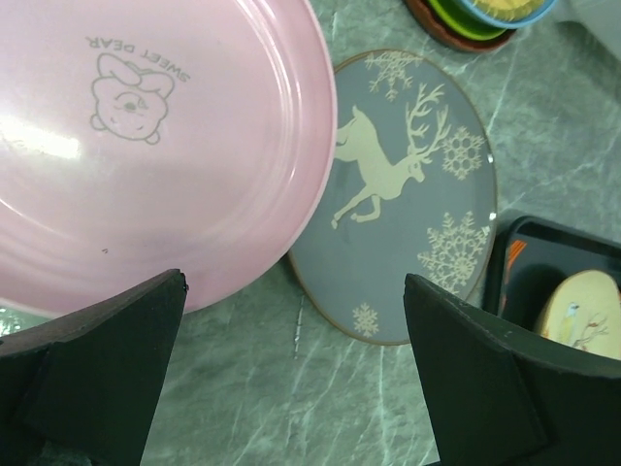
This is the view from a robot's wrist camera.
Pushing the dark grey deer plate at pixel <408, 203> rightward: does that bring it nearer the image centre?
no
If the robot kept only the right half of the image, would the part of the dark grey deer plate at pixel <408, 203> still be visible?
yes
